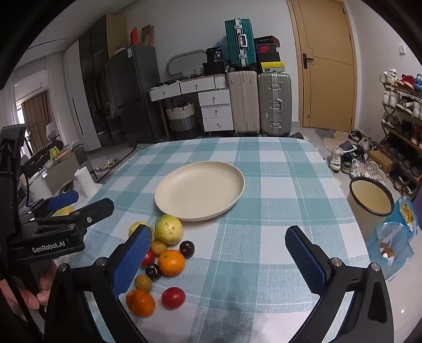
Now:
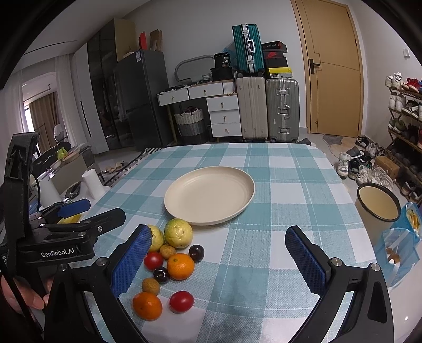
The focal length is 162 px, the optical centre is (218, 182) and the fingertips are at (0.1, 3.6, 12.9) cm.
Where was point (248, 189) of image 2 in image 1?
[238, 184]
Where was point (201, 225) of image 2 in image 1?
[191, 220]
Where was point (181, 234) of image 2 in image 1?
[171, 230]
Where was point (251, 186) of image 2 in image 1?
[241, 181]
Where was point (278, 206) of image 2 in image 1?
[269, 201]
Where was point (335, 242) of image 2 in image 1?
[326, 236]
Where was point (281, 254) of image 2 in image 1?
[270, 249]
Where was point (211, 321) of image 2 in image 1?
[203, 316]
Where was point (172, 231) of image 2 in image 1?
[162, 228]
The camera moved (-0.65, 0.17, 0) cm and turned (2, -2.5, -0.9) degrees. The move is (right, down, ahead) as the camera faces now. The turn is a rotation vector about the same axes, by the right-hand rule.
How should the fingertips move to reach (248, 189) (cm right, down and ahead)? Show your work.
Same point in image 1: (238, 184)
Lens distortion: small
Without the rotation = (238, 184) rotated by (-2, 2.5, 0.9) degrees = (245, 190)
Disparity in x = 245 - 248 = -3 px, too small to triangulate
Estimated depth ≈ 35.1 cm
Right of the camera = (x - centre x) · depth / focal length = (248 - 218) · 35.1 / 162 = 6.5 cm
Down from the camera = (y - centre y) · depth / focal length = (189 - 182) · 35.1 / 162 = 1.5 cm
Offset = (right, down, depth) - fingertips = (6.5, 1.5, 35.1) - (0.1, 3.6, 12.9) = (6.4, -2.1, 22.2) cm
Between the fingers? no
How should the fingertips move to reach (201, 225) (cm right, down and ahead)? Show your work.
Same point in image 1: (191, 220)
Lens distortion: small
Without the rotation = (191, 220) rotated by (-2, 2.5, 0.9) degrees = (197, 225)
Disparity in x = 197 - 201 = -4 px, too small to triangulate
Estimated depth ≈ 27.5 cm
Right of the camera = (x - centre x) · depth / focal length = (201 - 218) · 27.5 / 162 = -2.9 cm
Down from the camera = (y - centre y) · depth / focal length = (225 - 182) · 27.5 / 162 = 7.3 cm
Offset = (right, down, depth) - fingertips = (-2.9, 7.3, 27.5) - (0.1, 3.6, 12.9) = (-3.0, 3.7, 14.6) cm
Between the fingers? no
